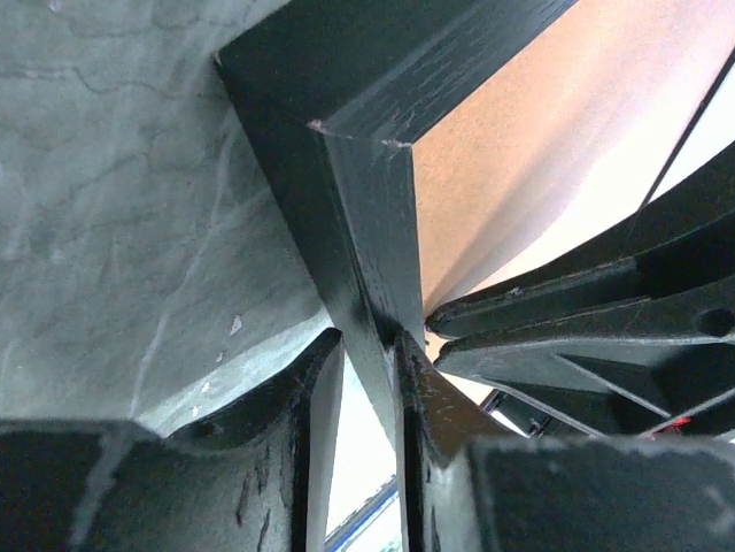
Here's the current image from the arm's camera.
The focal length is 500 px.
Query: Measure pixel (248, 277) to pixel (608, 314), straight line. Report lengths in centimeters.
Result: roughly 10.5 cm
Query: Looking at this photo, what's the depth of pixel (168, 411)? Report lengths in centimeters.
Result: roughly 12.9 cm
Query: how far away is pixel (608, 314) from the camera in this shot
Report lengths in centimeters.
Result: roughly 14.6 cm
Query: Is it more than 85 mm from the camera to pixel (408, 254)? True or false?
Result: true
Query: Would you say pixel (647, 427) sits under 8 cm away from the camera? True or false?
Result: false
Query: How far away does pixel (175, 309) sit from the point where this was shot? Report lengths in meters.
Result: roughly 0.108 m
